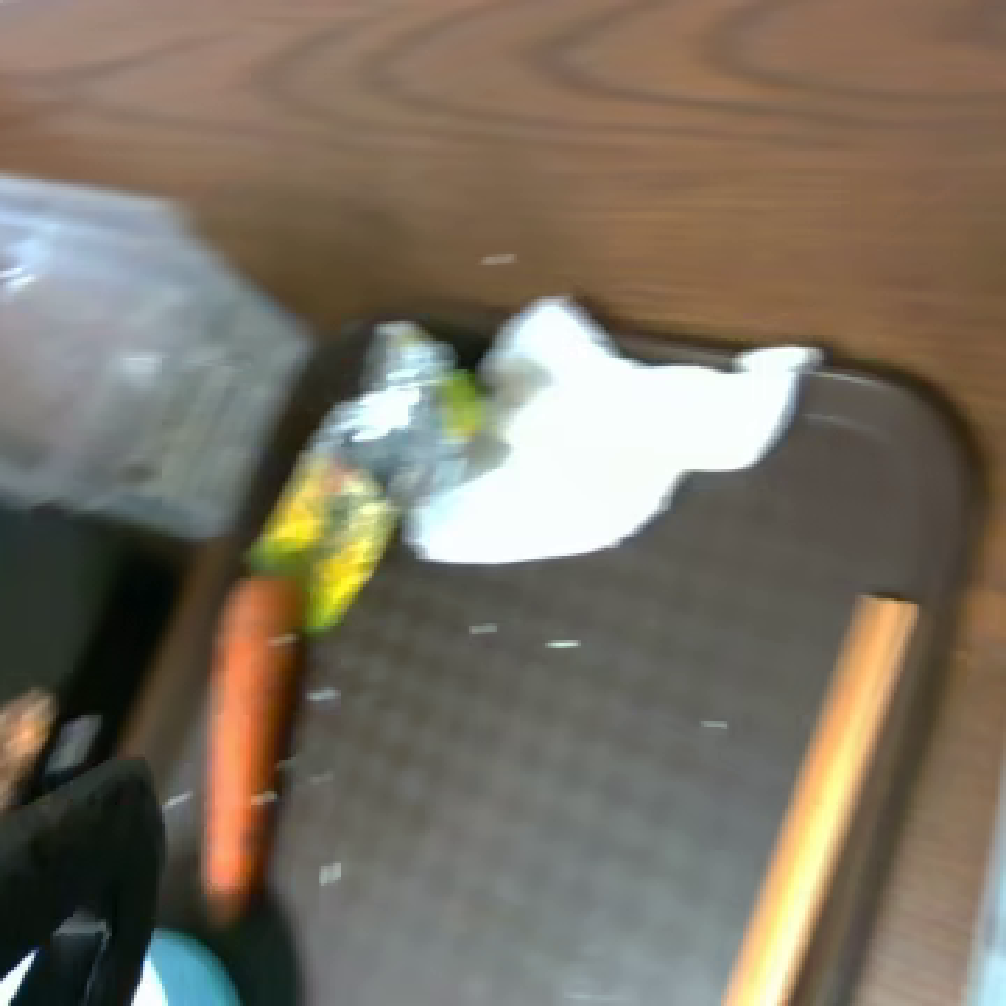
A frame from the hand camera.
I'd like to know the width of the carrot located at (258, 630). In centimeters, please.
Approx. 2.7 centimeters
